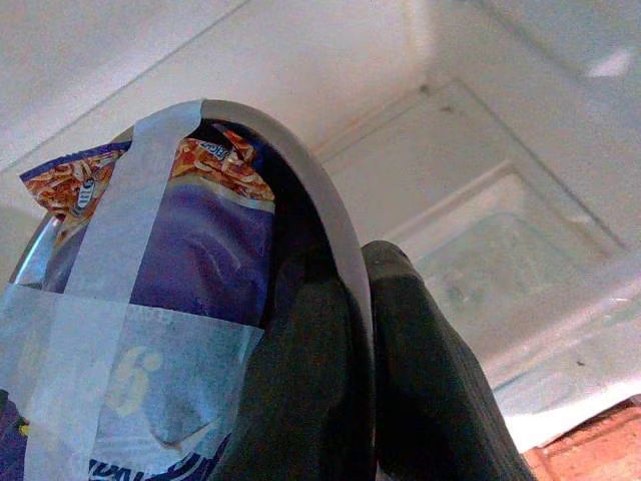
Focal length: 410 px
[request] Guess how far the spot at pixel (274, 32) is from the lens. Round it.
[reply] about 26 cm
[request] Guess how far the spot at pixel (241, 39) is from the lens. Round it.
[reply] about 25 cm
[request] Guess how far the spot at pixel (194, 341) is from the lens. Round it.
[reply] about 9 cm
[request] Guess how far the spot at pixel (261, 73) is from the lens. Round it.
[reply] about 28 cm
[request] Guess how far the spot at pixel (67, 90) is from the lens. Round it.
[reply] about 23 cm
